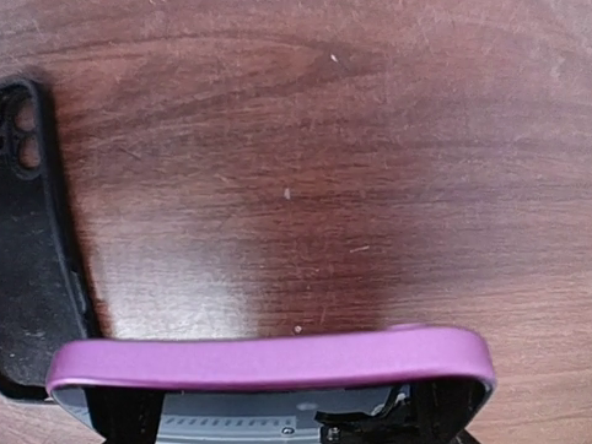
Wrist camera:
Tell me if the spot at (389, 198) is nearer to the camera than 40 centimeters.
yep

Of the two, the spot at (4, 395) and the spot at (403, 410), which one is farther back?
spot at (4, 395)

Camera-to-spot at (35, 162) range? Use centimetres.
16.1

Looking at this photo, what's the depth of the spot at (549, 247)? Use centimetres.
16.2

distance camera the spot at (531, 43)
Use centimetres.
15.1

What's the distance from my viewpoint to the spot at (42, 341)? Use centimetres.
17.0

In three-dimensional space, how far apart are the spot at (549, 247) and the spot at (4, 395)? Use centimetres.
27.9

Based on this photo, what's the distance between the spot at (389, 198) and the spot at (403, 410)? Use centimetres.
10.8

